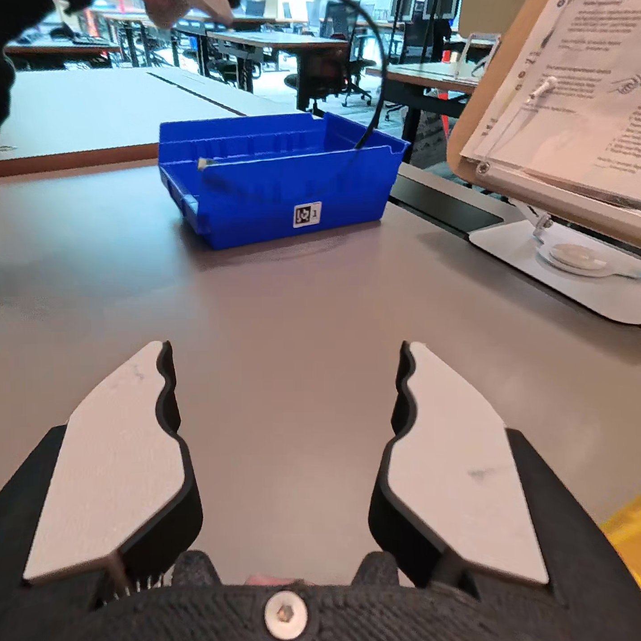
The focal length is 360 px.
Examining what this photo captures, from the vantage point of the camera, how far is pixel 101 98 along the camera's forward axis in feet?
3.471

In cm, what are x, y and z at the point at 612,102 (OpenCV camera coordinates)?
(26.1, -19.2, 38.7)

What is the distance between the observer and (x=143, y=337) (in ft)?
1.062

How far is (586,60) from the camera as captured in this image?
40.7 cm

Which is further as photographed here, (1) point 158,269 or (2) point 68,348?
(1) point 158,269

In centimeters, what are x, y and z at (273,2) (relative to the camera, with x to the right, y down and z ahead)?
(-61.5, -366.7, 472.5)

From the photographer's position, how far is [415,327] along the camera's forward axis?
377mm

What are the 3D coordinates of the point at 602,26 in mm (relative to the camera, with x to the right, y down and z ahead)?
(256, -265, 402)

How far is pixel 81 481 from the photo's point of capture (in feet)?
0.213

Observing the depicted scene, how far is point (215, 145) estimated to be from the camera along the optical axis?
57.9 centimetres

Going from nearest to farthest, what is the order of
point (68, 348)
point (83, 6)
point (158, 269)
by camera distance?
point (68, 348) → point (83, 6) → point (158, 269)

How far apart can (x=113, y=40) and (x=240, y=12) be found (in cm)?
158.7

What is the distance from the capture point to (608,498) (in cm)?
24.6

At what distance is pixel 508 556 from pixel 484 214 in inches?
25.20

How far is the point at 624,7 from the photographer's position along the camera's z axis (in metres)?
0.393

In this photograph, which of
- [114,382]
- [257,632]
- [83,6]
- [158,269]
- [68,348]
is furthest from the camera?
[158,269]

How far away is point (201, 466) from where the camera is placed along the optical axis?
0.748 ft

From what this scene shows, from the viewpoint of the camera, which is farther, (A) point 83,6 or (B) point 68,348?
(A) point 83,6

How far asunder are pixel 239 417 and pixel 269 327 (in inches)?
4.42

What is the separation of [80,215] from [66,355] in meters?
0.315

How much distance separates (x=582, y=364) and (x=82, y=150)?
2.738 ft

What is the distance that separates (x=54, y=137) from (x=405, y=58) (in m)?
4.472

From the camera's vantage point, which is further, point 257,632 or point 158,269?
point 158,269
